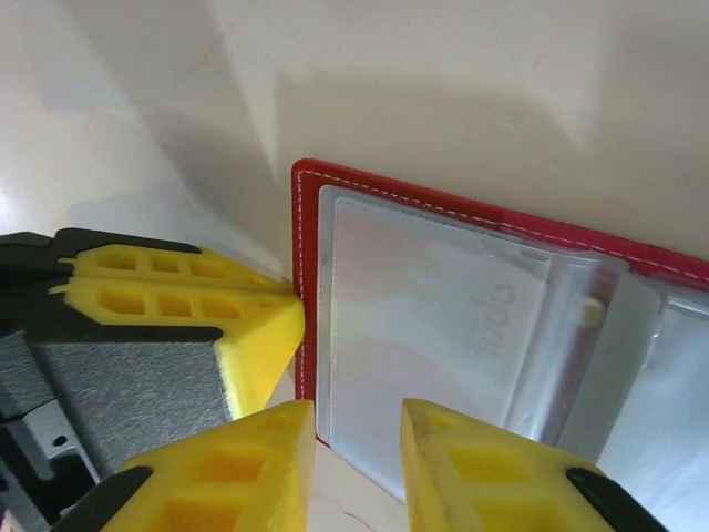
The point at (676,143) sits 2.8 in from the camera.
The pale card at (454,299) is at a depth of 3.9 in.
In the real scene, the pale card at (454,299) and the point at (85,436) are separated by 3.5 in, point to point.
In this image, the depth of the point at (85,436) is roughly 3.8 in.
